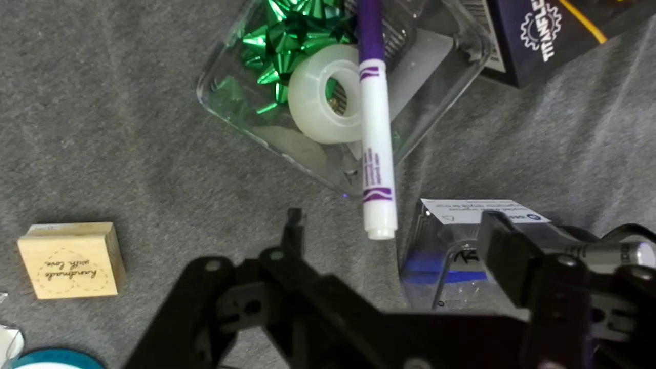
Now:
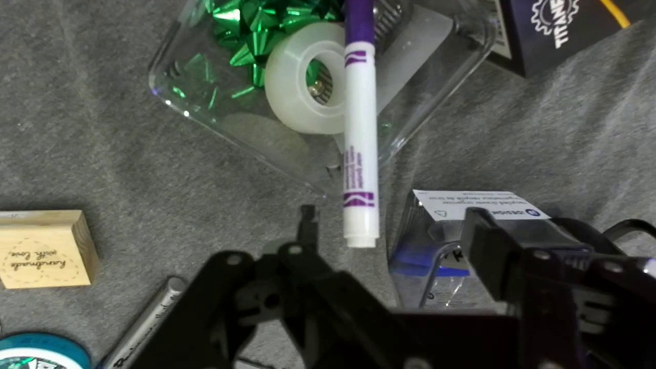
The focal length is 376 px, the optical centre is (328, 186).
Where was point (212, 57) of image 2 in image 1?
[240, 78]
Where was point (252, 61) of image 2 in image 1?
[277, 79]
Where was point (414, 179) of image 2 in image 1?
[422, 189]
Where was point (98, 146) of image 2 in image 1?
[132, 161]
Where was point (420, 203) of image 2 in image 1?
[428, 211]
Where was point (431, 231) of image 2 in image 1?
[441, 233]
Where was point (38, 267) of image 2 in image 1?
[70, 277]
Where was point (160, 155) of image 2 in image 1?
[187, 168]
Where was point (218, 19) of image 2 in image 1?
[248, 43]
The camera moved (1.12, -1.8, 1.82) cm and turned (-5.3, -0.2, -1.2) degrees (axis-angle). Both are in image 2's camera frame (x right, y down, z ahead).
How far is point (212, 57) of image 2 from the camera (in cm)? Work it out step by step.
In image 1: (240, 78)
Lens distortion: small
With the camera's turn undone = (240, 78) rotated by (5.3, 0.2, 1.2) degrees = (241, 37)
Parallax in x = 241 − 212 = 29 px
Pixels from centre = 241 − 328 = -87 px
Depth = (focal length × move right − pixels from centre × move ahead) ÷ parallax = (376 × 1.12 − (-87) × 1.82) ÷ 29 = (421.12 − (-158.34)) ÷ 29 = 579.46 ÷ 29 = 20.0 cm
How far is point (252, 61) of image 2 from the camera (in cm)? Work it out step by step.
In image 1: (277, 79)
Lens distortion: small
With the camera's turn undone = (277, 79) rotated by (5.3, 0.2, 1.2) degrees = (279, 39)
Parallax in x = 279 − 252 = 27 px
Pixels from centre = 279 − 328 = -49 px
Depth = (focal length × move right − pixels from centre × move ahead) ÷ parallax = (376 × 1.12 − (-49) × 1.82) ÷ 27 = (421.12 − (-89.18)) ÷ 27 = 510.3 ÷ 27 = 18.9 cm
